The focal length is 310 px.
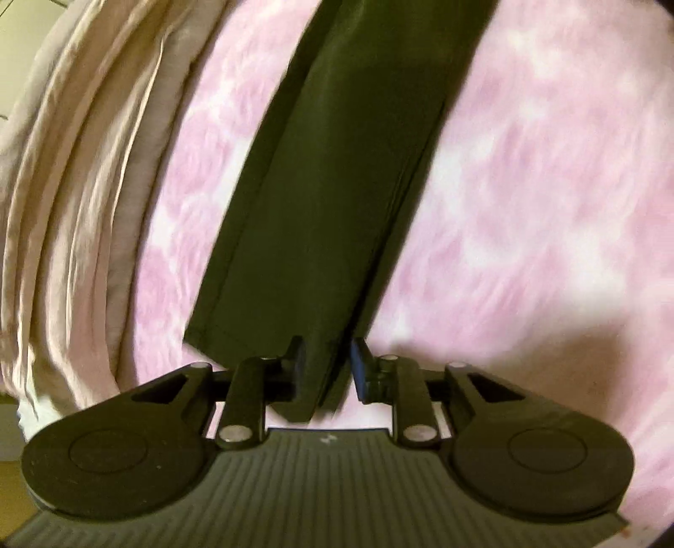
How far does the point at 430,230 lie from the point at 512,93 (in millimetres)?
116

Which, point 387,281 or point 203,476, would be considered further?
point 387,281

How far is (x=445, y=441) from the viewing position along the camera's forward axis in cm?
6.1

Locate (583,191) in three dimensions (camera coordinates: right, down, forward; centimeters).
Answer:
(14.7, -5.1, 13.7)

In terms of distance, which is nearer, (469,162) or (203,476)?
(203,476)

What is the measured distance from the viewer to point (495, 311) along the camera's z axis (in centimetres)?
15.8

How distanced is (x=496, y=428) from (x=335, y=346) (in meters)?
0.13

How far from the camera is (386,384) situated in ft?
0.32

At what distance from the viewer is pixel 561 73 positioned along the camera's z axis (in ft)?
0.47

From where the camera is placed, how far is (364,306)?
0.19 metres

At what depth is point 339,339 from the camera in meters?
0.19

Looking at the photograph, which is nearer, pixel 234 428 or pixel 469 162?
pixel 234 428

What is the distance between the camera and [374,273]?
0.631 feet

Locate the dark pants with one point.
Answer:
(337, 177)

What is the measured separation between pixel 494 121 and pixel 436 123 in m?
0.04

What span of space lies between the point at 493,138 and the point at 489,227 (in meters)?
0.06

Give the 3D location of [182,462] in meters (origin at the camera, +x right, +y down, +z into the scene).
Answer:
(-0.031, 0.037, 0.052)

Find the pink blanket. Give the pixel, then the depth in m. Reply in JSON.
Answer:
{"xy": [547, 189], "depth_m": 0.149}

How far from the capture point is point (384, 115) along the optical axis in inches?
7.52
